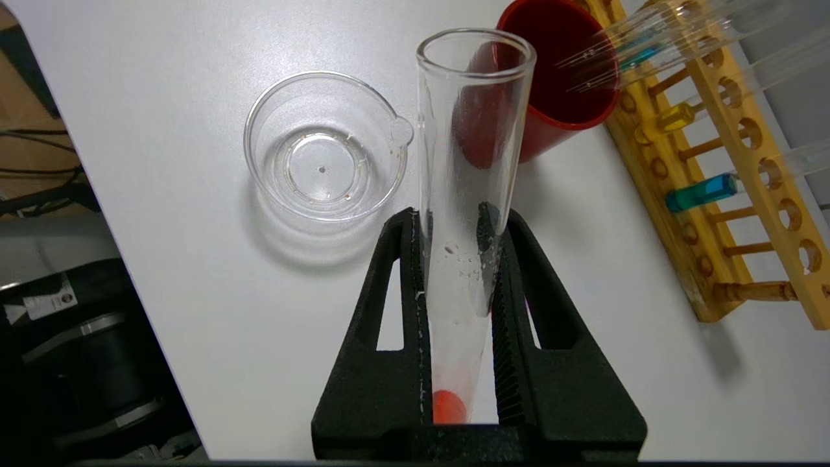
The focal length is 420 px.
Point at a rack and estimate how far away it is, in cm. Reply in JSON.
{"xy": [704, 251], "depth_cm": 34.5}
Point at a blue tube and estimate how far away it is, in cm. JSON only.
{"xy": [716, 189], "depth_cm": 30.3}
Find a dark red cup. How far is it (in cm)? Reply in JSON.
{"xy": [554, 24], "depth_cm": 24.9}
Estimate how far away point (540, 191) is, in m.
0.320
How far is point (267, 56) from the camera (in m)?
0.268
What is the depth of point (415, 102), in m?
0.299
